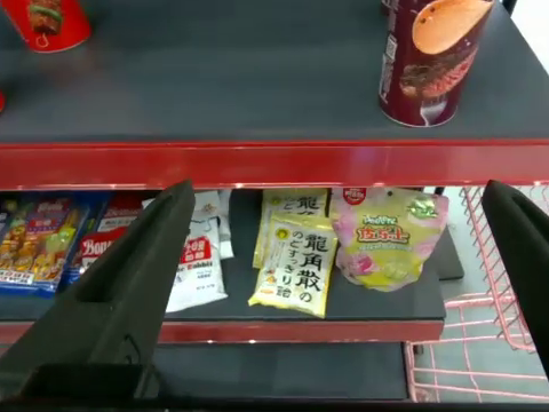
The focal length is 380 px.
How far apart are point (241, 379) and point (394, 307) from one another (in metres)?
0.517

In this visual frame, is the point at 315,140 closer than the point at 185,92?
Yes

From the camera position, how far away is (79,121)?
336 mm

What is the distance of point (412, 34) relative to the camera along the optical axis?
240mm

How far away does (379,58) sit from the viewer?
1.187ft

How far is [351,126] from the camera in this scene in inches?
11.81

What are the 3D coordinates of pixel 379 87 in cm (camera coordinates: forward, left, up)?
(30.3, -8.7, 9.8)

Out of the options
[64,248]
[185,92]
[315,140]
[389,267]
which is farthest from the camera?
[64,248]

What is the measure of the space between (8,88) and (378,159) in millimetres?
355

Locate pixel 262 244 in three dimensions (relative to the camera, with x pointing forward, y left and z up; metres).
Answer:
(0.714, 0.021, -0.073)

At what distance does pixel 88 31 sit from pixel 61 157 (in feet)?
0.627

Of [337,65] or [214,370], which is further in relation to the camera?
[214,370]

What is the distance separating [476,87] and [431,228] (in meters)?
0.262

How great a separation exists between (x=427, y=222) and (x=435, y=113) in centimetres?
28.7

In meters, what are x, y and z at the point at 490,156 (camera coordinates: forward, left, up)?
(0.294, -0.178, 0.041)

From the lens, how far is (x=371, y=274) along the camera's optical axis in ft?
2.048

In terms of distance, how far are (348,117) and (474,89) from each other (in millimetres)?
119

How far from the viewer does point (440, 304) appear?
630 millimetres

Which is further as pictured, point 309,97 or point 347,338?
point 347,338

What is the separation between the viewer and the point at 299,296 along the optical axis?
2.106ft

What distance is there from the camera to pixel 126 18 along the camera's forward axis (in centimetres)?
46.3

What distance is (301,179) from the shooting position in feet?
1.036

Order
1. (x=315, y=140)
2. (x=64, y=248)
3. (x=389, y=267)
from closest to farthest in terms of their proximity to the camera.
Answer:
(x=315, y=140), (x=389, y=267), (x=64, y=248)
